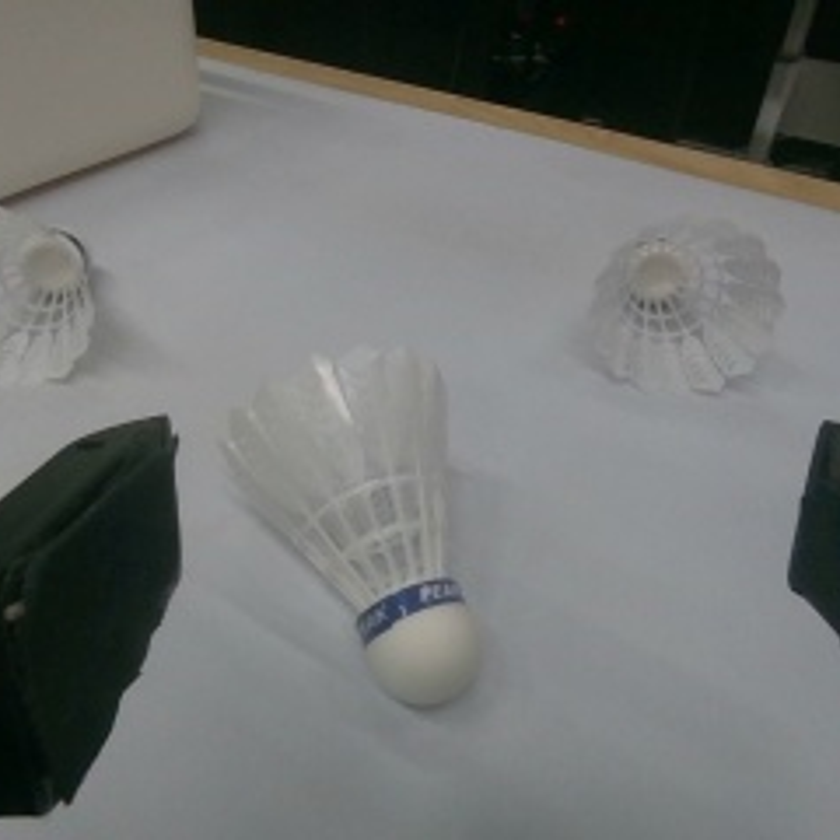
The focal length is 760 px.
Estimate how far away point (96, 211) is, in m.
0.38
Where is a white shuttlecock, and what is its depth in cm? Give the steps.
Position in the image: (334, 446)
Endpoints: (326, 362), (365, 650)
Size in the image = sqrt((365 - 326)^2 + (650 - 362)^2) = 291 px
Real size ≈ 7.3 cm
Depth = focal length * real size / size in the image = 760 * 7.3 / 291 = 19.1 cm
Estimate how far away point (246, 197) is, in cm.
39.2
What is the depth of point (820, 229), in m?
0.39
